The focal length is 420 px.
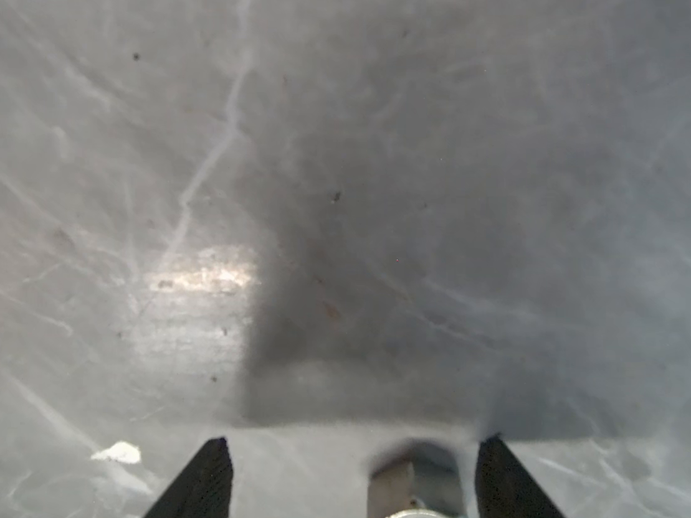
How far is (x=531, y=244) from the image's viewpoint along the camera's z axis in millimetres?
85

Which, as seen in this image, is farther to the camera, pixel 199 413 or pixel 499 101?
pixel 199 413

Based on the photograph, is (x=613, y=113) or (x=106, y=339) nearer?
(x=613, y=113)

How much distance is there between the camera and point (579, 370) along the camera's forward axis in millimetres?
97

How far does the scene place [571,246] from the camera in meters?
0.085

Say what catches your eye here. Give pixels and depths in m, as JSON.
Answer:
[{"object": "silver nut", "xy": [420, 513], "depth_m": 0.101}]

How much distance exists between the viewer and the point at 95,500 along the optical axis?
0.407 feet

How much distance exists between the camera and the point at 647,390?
0.320 ft

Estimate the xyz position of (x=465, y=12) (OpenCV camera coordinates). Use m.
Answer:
(0.021, -0.040, 0.070)

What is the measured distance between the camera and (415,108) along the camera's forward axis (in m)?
0.077

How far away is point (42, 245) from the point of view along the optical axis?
0.094m

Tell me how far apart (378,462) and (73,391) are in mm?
79

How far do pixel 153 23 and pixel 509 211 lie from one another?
75 mm

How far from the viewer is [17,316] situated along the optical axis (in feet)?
0.333

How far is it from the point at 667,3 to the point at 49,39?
110mm

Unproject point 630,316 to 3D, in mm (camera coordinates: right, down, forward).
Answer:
(62, 11, 90)

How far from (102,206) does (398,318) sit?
0.220ft
